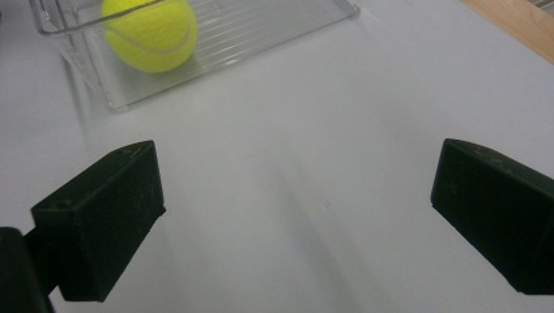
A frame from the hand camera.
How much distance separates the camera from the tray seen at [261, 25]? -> 11.0 in
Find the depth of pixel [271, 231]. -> 7.3 in
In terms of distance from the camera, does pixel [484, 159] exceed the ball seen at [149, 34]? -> no
